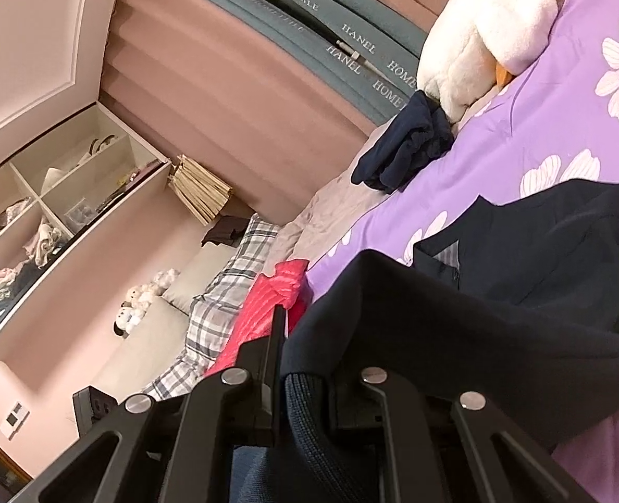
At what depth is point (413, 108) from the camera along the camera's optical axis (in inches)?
26.62

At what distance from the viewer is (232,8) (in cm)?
113.2

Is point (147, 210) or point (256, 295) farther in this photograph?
point (147, 210)

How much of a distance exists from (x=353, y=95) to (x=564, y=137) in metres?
1.07

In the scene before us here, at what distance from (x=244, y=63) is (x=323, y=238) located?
3.105 feet

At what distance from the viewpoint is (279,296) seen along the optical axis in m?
1.02

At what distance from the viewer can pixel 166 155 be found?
1883 millimetres

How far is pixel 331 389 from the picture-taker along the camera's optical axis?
0.269ft

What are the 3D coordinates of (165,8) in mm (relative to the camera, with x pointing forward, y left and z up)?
(1209, 770, 1281)

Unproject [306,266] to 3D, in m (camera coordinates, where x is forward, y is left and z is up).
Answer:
(1.111, 0.012, -0.053)

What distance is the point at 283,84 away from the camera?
137.7 cm

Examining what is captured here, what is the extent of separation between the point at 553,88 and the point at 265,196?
5.517ft

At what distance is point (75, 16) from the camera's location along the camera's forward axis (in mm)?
987

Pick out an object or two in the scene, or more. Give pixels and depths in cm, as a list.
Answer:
- white cubby shelf (44, 216): 133.6 cm

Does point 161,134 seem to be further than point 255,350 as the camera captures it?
Yes

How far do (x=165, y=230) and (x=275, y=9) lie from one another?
1437 mm

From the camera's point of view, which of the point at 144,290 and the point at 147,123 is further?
the point at 147,123

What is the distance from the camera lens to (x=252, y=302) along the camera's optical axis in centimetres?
107.3
